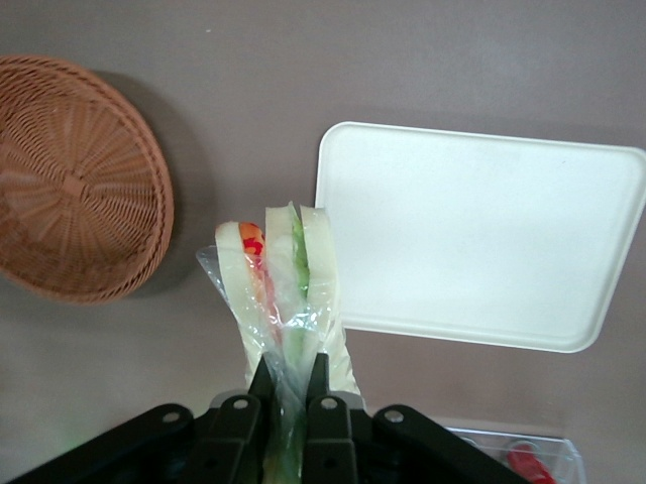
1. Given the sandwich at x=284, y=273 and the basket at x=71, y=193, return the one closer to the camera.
The sandwich
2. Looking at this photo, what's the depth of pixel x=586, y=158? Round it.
Roughly 18 in
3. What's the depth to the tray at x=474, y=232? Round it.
Roughly 19 in
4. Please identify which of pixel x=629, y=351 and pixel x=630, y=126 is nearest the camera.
Pixel x=630, y=126
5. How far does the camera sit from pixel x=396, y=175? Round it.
Roughly 19 in
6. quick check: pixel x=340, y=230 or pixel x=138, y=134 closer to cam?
Pixel x=138, y=134
